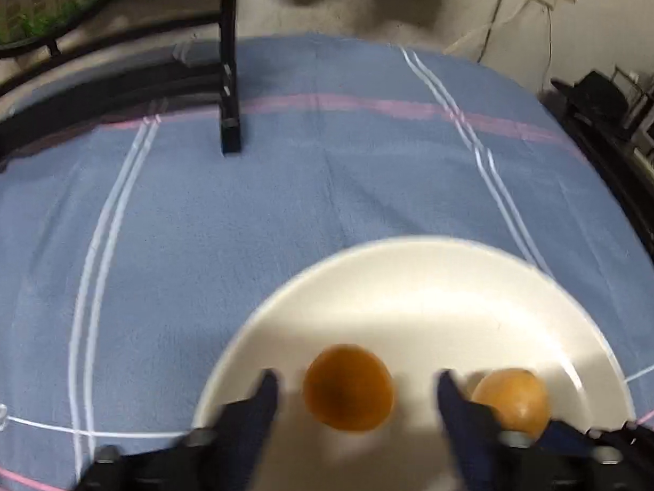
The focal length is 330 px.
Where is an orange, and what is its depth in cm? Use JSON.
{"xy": [348, 395], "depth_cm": 11.9}
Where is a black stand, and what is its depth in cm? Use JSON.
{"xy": [228, 85], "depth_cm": 21.4}
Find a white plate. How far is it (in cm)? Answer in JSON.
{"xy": [410, 272], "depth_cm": 17.4}
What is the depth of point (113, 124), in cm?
22.8
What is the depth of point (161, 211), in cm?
19.5
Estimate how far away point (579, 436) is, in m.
0.115
